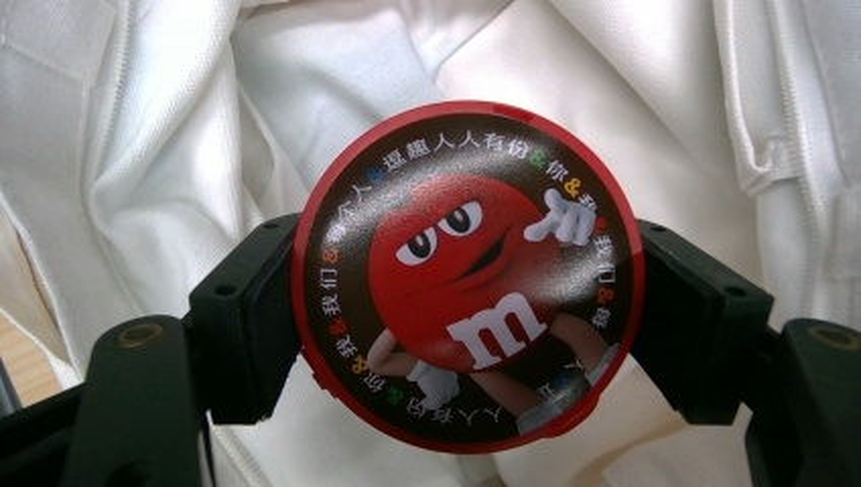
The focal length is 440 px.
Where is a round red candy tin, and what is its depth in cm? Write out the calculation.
Position in the image: (468, 248)
Opposite edges: (293, 276), (642, 276)
Size in pixels = 642 − 293 = 349 px
Actual size ≈ 6.5 cm
Depth = focal length × actual size ÷ size in pixels = 440 × 6.5 ÷ 349 = 8.2 cm
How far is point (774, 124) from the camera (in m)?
0.125
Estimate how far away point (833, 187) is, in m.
0.114
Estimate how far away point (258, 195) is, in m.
0.173
